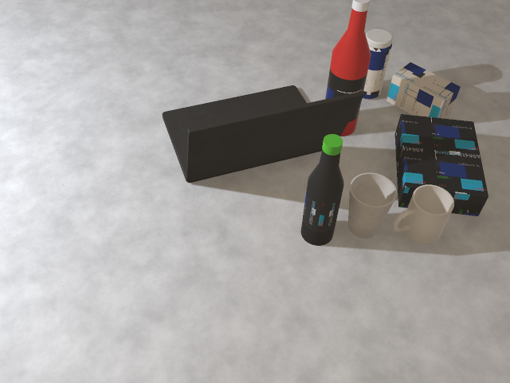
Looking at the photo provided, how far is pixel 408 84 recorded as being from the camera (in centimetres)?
119.0

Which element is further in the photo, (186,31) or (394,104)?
(186,31)

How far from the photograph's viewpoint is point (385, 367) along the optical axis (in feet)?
2.717

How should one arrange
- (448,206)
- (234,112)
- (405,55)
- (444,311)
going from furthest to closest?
1. (405,55)
2. (234,112)
3. (448,206)
4. (444,311)

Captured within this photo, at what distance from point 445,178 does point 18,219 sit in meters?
0.804

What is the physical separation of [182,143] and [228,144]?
0.634 feet

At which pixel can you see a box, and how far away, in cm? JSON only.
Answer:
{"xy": [440, 161], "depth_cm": 104.7}

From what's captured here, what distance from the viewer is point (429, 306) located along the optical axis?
2.957ft

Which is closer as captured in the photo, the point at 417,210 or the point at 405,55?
the point at 417,210

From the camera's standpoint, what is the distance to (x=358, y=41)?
1018mm

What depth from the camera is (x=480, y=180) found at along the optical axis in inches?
39.95

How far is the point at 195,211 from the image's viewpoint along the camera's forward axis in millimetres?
1027

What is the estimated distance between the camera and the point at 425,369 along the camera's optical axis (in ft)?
2.716

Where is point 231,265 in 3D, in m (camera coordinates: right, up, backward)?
(-0.041, -0.129, -0.947)

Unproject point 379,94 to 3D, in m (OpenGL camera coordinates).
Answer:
(0.292, 0.227, -1.265)

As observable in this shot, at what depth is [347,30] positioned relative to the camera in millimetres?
1022

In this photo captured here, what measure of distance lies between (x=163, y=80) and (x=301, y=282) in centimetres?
63.6

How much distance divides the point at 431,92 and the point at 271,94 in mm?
354
